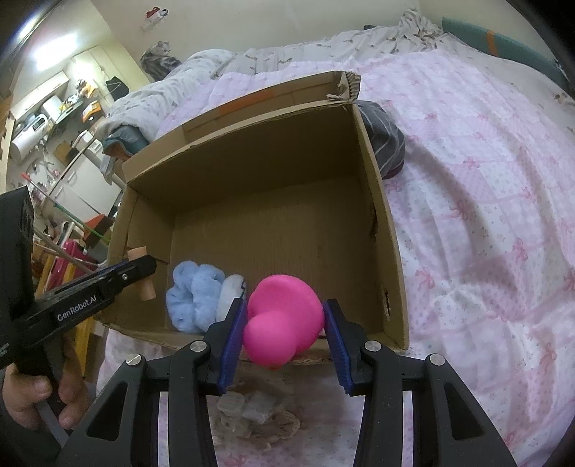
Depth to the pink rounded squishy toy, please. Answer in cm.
It's roughly 9.7 cm from the lens.
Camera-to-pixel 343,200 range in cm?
Roughly 23.4 cm.
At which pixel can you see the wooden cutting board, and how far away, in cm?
This photo doesn't show any wooden cutting board.
